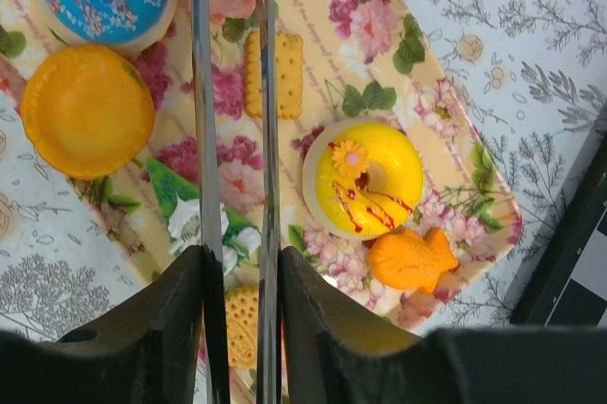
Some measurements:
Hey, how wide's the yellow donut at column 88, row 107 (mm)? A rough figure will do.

about 61 mm

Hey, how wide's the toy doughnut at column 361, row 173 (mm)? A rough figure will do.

about 65 mm

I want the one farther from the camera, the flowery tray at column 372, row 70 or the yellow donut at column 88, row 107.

the flowery tray

